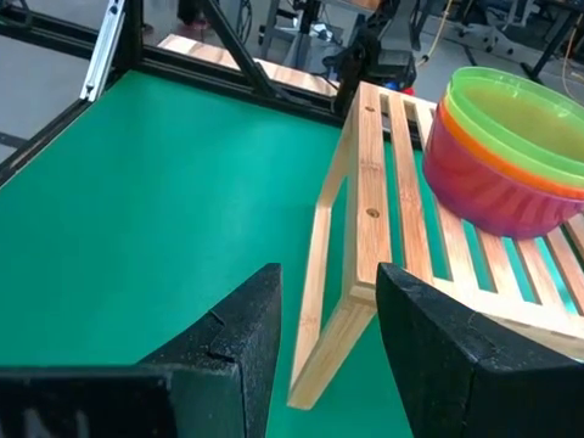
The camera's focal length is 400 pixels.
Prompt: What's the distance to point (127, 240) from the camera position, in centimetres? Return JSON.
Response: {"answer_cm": 39}

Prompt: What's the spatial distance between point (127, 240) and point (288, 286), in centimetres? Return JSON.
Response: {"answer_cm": 17}

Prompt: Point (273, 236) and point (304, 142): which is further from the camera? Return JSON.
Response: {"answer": "point (304, 142)"}

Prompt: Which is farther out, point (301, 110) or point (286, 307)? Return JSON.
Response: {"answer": "point (301, 110)"}

